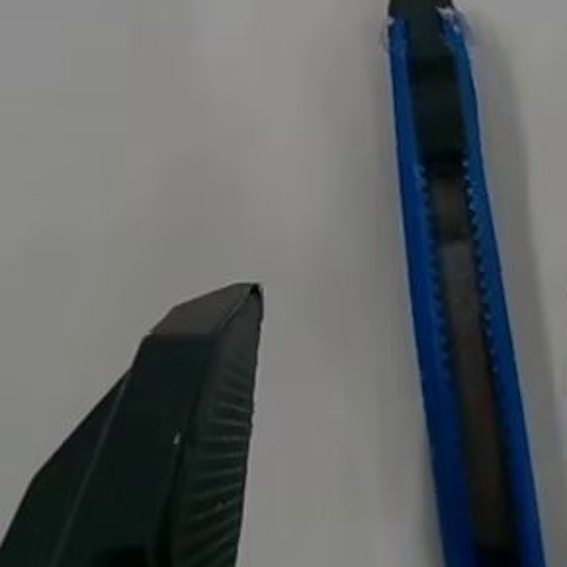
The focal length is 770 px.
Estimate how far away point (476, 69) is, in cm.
14.5
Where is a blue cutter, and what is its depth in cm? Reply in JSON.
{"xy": [462, 341], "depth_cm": 12.4}
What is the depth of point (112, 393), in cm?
7.3
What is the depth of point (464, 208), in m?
0.13
